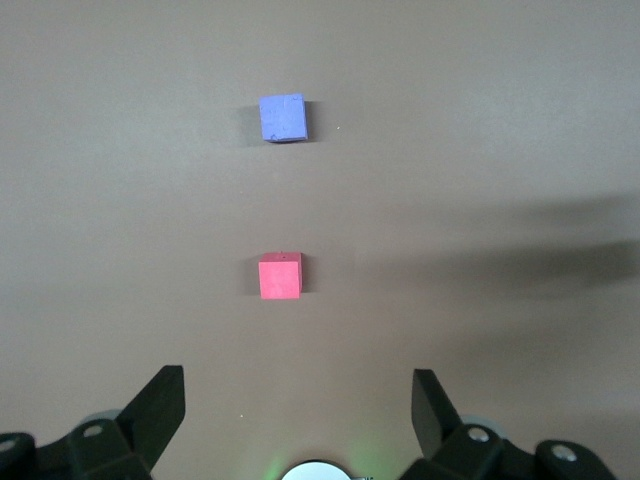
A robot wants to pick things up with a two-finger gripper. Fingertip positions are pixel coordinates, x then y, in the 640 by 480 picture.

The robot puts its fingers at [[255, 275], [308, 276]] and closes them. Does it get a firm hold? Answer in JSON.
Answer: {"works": true}

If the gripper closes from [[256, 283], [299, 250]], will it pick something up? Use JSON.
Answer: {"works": true}

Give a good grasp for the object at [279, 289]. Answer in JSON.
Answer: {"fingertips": [[256, 274], [307, 274]]}

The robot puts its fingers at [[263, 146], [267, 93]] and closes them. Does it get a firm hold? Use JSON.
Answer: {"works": true}

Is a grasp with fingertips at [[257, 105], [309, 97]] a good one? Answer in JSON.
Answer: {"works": true}

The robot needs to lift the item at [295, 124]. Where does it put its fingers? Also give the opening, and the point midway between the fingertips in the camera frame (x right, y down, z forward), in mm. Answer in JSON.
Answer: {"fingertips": [[257, 122], [313, 117]], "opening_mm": 82, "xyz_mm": [-55, -181, 566]}

